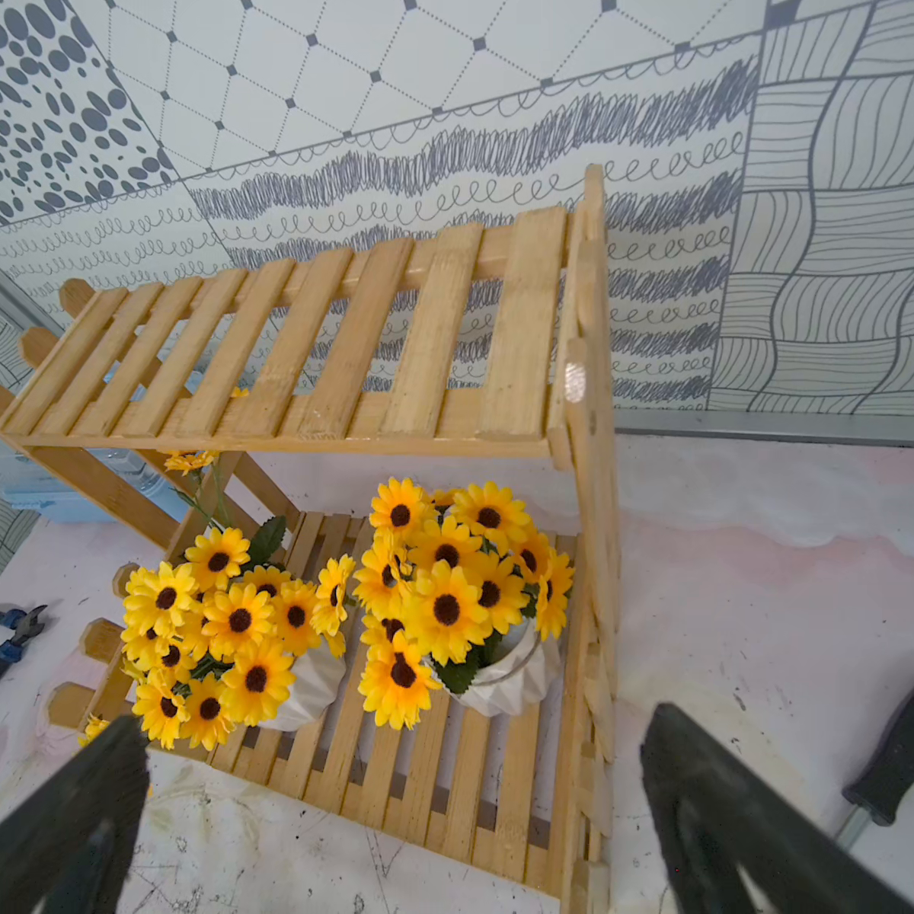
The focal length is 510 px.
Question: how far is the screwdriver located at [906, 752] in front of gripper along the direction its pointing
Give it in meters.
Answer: 0.113 m.

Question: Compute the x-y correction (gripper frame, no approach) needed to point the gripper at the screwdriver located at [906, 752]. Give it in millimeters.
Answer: 272 mm to the right; 166 mm down.

